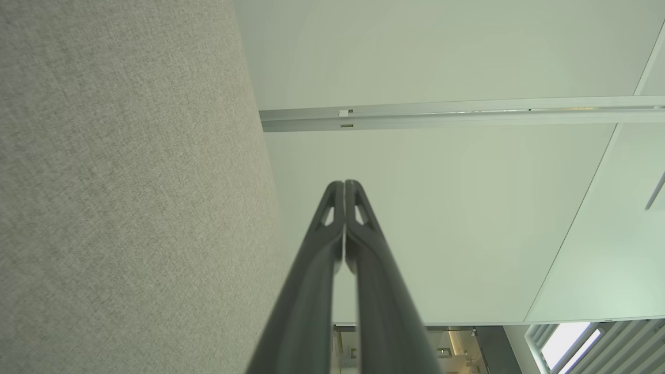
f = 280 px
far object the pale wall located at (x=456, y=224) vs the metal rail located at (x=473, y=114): the pale wall
